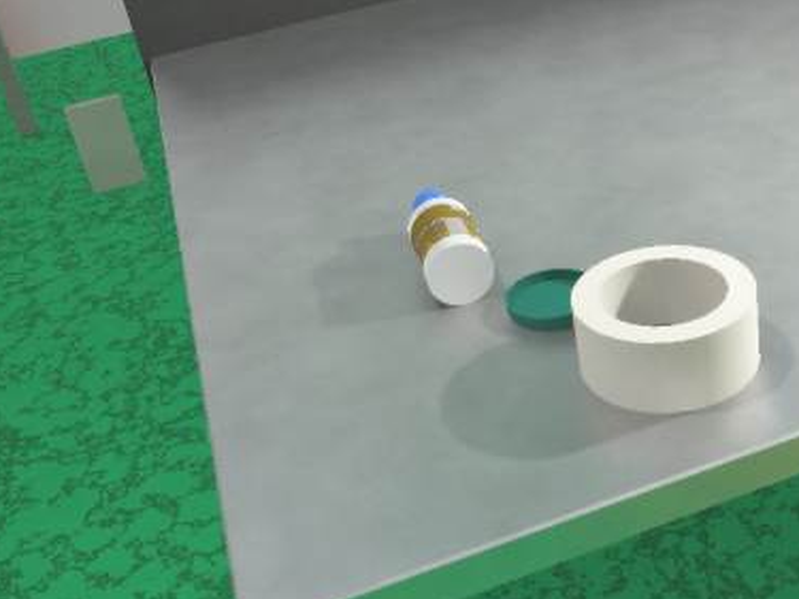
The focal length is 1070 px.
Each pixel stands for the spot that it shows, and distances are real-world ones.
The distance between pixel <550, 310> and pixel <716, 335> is 15 cm.
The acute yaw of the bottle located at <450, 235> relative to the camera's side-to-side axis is 81 degrees.
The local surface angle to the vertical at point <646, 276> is 0 degrees.
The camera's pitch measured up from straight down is 60 degrees.
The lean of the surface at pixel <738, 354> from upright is 0 degrees.
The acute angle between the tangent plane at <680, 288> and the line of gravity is 0 degrees.
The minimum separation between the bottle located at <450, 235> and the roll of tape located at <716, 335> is 9 cm.
